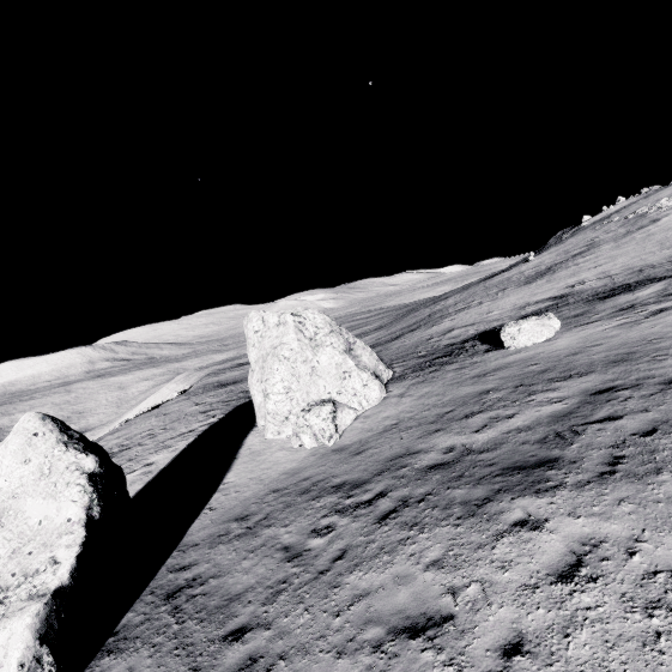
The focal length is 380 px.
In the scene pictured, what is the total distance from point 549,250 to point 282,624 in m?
61.2

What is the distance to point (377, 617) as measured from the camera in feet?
20.8

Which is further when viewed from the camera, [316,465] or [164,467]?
[164,467]

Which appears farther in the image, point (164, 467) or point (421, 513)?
point (164, 467)

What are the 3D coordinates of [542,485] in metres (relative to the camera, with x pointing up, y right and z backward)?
(-2.90, 3.98, -7.27)

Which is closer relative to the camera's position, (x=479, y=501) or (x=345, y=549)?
(x=479, y=501)

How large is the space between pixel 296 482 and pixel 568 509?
9073mm

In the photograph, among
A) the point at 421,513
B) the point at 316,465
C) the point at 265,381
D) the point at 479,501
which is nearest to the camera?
the point at 479,501

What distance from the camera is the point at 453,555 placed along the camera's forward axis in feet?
22.1

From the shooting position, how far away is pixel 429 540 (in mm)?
7355

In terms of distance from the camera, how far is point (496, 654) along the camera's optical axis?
493cm

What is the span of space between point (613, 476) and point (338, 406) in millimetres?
10518

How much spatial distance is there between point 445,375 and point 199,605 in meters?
12.8

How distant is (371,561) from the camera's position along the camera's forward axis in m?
7.66

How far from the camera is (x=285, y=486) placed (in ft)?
44.2

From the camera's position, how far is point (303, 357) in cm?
1650

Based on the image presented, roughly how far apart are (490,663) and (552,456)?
4.51 meters

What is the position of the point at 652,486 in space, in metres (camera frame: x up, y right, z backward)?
(-2.55, 5.33, -6.27)

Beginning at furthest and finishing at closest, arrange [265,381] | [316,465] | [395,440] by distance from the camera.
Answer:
[265,381] > [316,465] > [395,440]

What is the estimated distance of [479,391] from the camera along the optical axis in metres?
14.0

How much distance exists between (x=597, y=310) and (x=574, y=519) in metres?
16.9

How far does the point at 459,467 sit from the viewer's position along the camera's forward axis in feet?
31.0

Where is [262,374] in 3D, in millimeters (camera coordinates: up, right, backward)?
(-1675, -3123, -16694)
